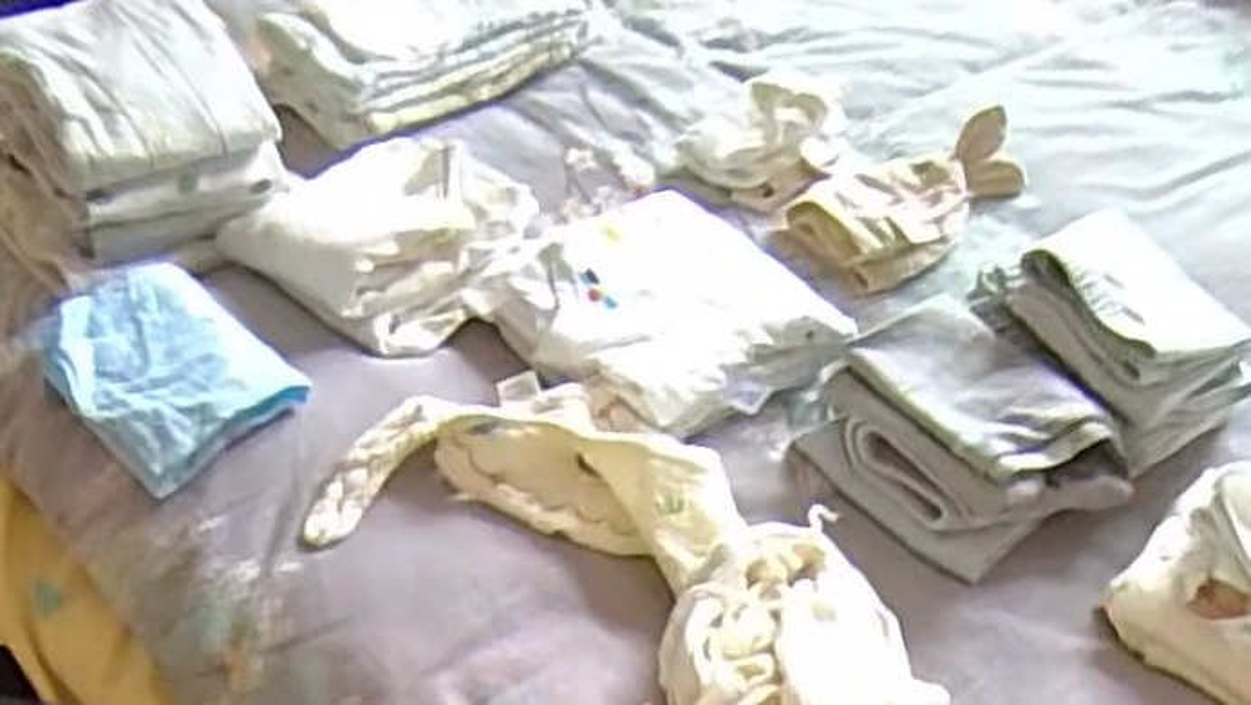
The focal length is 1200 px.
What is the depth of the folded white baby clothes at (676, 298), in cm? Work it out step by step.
Opposite edges: (555, 229), (770, 398)
Real size ≈ 15.2 cm
Size in pixels = sqrt((770 - 555)^2 + (398 - 229)^2) = 273 px
Distance = focal length * real size / size in pixels = 1200 * 15.2 / 273 = 66.8 cm
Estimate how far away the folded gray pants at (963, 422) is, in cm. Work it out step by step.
Opposite edges: (878, 328), (1104, 509)
Real size ≈ 15.3 cm
Size in pixels = sqrt((1104 - 878)^2 + (509 - 328)^2) = 290 px
Distance = focal length * real size / size in pixels = 1200 * 15.3 / 290 = 63.3 cm
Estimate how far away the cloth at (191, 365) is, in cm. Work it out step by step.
Opposite edges: (80, 291), (229, 444)
Real size ≈ 10.6 cm
Size in pixels = sqrt((229 - 80)^2 + (444 - 291)^2) = 214 px
Distance = focal length * real size / size in pixels = 1200 * 10.6 / 214 = 59.4 cm
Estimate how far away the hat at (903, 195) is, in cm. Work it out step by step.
Opposite edges: (778, 230), (1006, 131)
Real size ≈ 16.3 cm
Size in pixels = sqrt((1006 - 778)^2 + (230 - 131)^2) = 249 px
Distance = focal length * real size / size in pixels = 1200 * 16.3 / 249 = 78.6 cm
